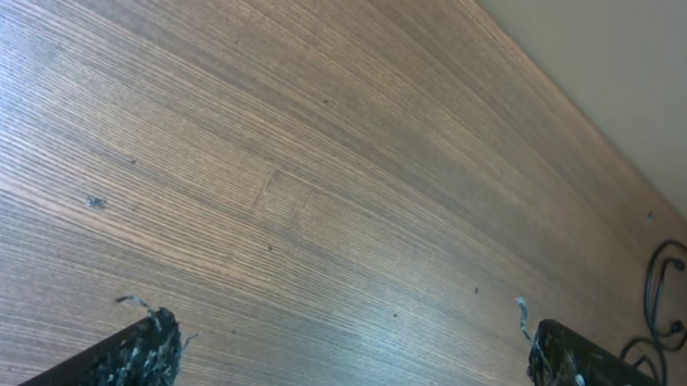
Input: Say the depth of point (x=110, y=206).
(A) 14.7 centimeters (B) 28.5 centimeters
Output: B
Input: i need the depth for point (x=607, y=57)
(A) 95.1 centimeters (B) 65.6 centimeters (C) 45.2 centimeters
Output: C
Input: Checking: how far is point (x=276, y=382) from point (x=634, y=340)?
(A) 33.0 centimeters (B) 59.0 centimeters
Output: B
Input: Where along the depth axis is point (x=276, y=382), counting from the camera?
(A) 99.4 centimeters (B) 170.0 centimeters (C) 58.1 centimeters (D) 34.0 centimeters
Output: D
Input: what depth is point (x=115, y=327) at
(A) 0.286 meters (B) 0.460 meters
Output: A
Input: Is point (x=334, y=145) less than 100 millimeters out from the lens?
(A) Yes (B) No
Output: B
